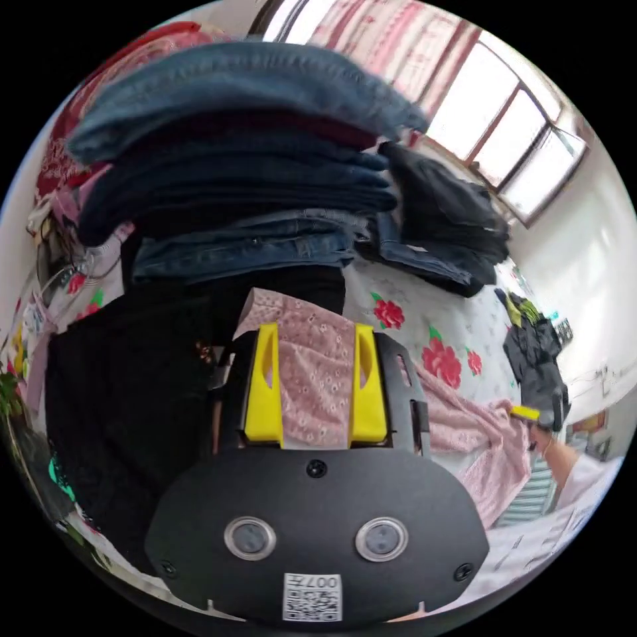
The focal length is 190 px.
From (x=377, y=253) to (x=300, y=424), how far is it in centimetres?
38.4

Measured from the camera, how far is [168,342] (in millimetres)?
134

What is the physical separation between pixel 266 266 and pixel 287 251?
3.2 centimetres

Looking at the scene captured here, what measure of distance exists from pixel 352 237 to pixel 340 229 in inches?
1.23

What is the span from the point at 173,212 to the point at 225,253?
0.072 metres

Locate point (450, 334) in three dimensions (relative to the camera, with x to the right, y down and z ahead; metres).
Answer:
(0.339, 0.028, 0.424)

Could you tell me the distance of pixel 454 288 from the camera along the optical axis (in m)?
0.498

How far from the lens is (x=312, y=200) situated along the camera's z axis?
177mm

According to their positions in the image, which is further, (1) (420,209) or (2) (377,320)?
(2) (377,320)

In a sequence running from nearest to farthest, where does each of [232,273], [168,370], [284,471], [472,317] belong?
[284,471] → [168,370] → [232,273] → [472,317]

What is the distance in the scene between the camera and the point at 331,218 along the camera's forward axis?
22.2 centimetres

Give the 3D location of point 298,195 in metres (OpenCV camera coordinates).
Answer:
(-0.023, -0.129, 0.162)

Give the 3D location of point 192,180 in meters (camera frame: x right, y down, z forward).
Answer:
(-0.100, -0.110, 0.097)

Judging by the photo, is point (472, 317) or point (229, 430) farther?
point (472, 317)

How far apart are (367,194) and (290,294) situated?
164 millimetres

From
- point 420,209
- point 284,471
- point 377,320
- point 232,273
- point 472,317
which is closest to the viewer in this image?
point 284,471

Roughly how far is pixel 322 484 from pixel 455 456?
1.448ft

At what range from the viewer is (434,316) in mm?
431

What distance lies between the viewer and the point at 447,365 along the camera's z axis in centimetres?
37.3

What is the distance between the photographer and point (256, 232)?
0.615 ft

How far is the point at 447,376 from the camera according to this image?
35.9cm

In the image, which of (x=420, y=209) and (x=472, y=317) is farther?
(x=472, y=317)

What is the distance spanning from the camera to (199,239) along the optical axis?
0.165 m
